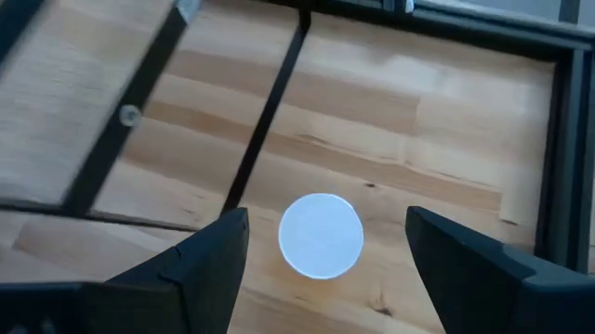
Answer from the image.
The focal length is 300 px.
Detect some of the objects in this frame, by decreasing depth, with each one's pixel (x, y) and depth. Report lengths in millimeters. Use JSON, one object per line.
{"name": "black metal frame", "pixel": [561, 237], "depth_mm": 195}
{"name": "white round lid", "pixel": [321, 235], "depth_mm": 155}

